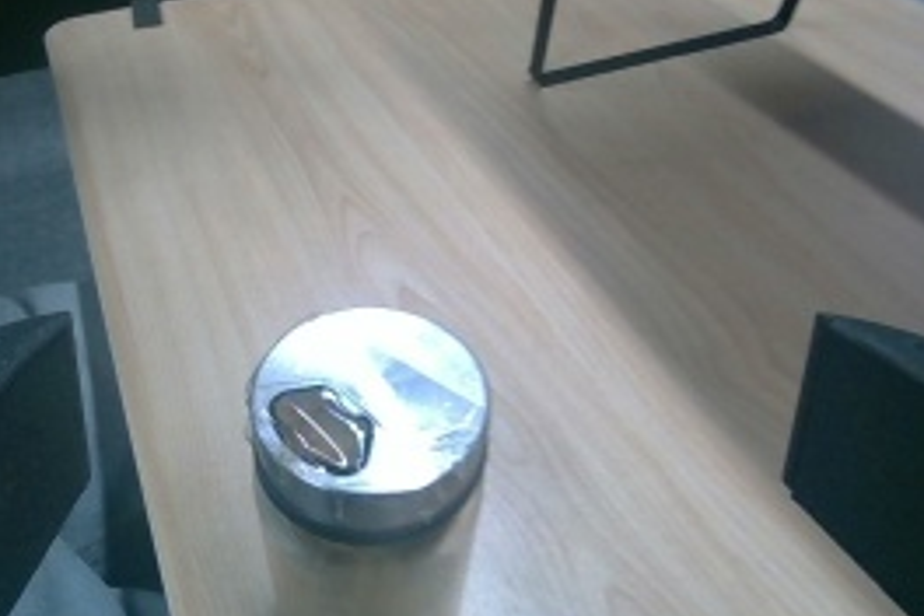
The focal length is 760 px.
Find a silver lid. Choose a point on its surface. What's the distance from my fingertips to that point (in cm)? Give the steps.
Where the fingertips would meet: at (427, 334), depth ≈ 11.2 cm
Silver lid: at (369, 404), depth ≈ 20.6 cm
Forward = object depth - fingertip depth = 20.6 - 11.2 = 9.4 cm
Right of the fingertips ≈ -0.8 cm
Down from the fingertips ≈ 2.4 cm
Distance = sqrt(forward^2 + right^2 + down^2) = sqrt(9.4^2 + (-0.8)^2 + 2.4^2) = 9.7 cm
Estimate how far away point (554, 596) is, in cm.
29.8
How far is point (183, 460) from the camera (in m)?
0.348
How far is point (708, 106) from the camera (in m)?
0.561
